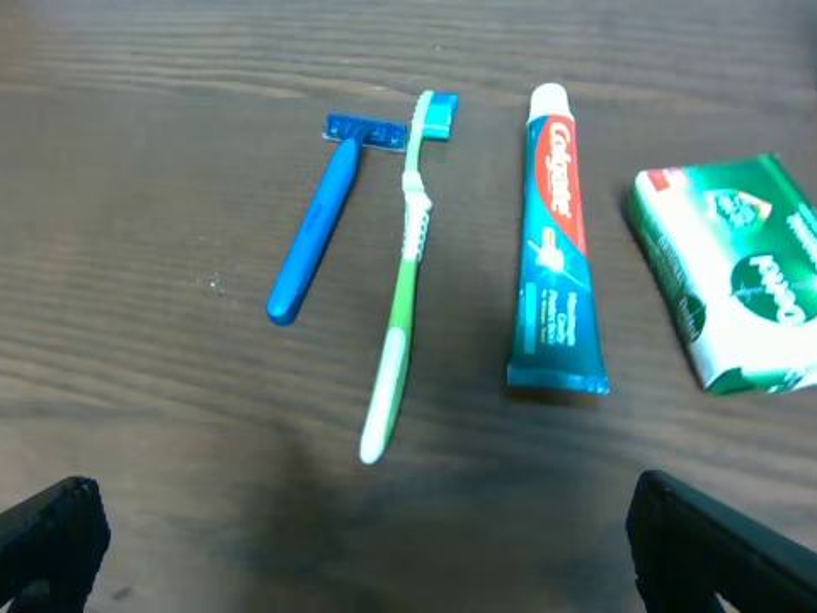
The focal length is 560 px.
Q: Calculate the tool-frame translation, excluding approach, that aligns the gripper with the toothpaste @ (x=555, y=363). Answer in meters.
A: right by 0.072 meters; down by 0.030 meters
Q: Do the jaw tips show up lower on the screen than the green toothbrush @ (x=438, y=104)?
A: yes
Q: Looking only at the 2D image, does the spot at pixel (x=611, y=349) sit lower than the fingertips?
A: no
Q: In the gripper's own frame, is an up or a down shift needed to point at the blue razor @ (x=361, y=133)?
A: up
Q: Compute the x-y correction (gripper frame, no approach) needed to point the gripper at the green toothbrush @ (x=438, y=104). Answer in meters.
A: right by 0.042 meters; up by 0.043 meters
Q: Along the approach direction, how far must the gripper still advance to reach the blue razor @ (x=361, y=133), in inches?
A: 8.0 inches
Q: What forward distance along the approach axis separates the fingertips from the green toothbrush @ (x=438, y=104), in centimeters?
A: 21.2 centimeters
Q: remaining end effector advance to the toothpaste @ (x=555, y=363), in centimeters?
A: 9.4 centimeters
